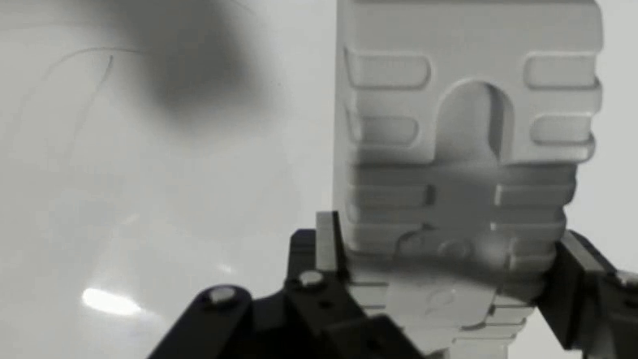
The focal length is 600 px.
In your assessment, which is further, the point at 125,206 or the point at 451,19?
the point at 125,206

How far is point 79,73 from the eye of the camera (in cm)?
30.2

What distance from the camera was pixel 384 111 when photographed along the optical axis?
5.01 inches

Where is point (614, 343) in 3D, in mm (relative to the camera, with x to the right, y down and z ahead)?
(50, 28, 99)

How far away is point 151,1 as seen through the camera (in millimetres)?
314

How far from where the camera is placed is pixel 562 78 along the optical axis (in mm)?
125

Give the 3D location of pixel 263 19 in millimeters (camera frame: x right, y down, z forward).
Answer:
(-31, -91, 339)

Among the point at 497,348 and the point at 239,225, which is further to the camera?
the point at 239,225

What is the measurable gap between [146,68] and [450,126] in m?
0.224

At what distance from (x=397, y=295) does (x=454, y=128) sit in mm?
47

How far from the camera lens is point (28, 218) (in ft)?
0.983

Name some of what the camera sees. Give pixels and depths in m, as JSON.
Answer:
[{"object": "light grey board eraser", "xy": [464, 24], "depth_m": 0.122}]

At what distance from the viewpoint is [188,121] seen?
1.072ft

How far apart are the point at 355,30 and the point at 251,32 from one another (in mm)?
226

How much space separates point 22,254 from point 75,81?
0.090 metres

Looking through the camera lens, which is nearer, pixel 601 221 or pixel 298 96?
pixel 298 96

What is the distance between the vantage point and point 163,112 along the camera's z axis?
321mm

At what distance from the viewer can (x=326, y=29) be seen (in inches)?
14.03
